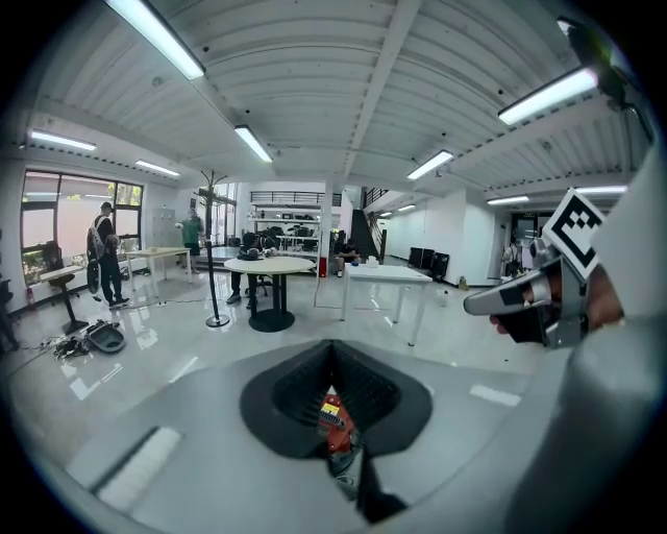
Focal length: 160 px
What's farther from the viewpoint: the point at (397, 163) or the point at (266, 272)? The point at (397, 163).
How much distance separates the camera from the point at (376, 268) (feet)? ~5.2 ft.
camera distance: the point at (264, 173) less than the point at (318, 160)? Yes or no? No.
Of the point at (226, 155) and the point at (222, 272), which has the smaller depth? The point at (226, 155).
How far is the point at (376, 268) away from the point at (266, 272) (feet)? ~3.5 ft.
